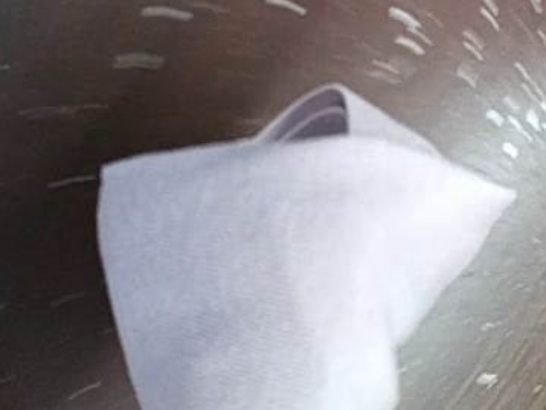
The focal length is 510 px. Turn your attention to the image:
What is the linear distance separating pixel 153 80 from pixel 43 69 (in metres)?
0.04

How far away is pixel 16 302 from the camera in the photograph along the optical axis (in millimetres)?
163

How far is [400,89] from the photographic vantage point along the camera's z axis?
0.557ft

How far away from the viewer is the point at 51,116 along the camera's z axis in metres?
0.16

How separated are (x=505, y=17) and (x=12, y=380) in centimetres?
22.8

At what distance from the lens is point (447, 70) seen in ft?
0.56

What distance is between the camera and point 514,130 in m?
0.17

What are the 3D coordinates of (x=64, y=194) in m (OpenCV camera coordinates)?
(-0.069, -0.003, 0.162)

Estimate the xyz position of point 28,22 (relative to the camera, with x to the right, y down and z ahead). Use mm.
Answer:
(-85, -63, 157)

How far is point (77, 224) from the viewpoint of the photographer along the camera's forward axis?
0.16 metres

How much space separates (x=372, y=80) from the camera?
169 mm

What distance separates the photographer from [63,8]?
158 mm

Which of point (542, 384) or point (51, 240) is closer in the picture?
point (51, 240)

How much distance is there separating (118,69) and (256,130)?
2.00 inches

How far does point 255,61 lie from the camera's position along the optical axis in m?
0.17

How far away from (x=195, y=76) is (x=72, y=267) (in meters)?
0.08

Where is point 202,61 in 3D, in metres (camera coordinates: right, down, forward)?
(-0.023, -0.047, 0.163)

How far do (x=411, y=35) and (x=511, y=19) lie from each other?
4.4cm

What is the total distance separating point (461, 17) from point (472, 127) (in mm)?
40

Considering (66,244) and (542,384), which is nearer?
(66,244)
